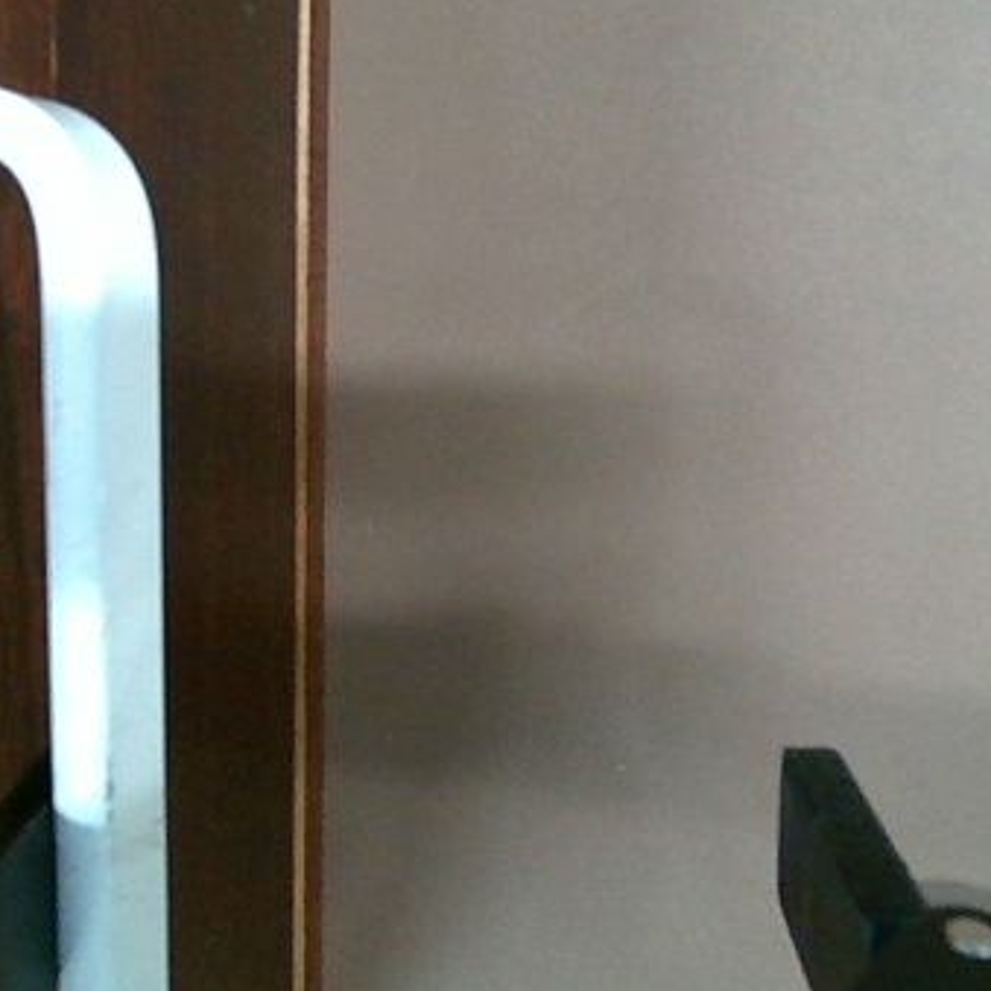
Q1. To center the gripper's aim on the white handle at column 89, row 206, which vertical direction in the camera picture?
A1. up

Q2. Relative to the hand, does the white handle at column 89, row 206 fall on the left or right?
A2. left

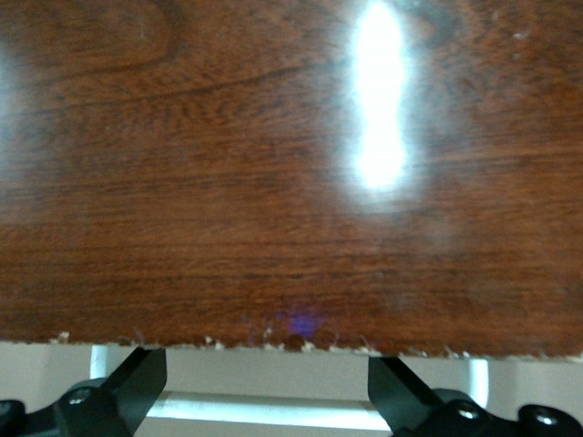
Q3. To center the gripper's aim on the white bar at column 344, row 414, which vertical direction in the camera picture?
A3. down

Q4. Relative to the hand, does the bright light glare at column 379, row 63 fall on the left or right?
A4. right

